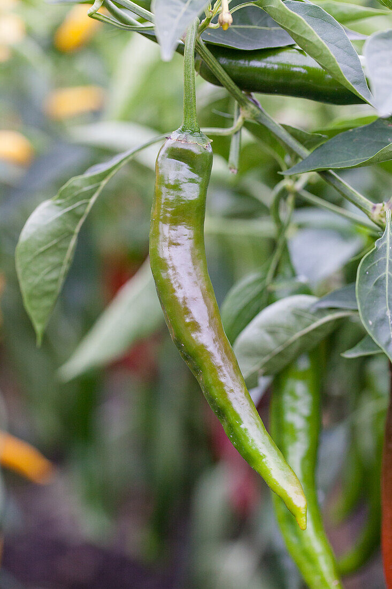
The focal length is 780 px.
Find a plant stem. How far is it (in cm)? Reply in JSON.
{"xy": [281, 133], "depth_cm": 30.0}
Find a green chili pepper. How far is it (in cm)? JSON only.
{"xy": [199, 295], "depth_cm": 26.9}
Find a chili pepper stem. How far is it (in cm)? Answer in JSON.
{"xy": [189, 81], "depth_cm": 25.8}
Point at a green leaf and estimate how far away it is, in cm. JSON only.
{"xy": [58, 239], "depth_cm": 31.9}
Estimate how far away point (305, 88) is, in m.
0.288
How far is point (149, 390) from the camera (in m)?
0.751
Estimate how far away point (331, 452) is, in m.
0.504
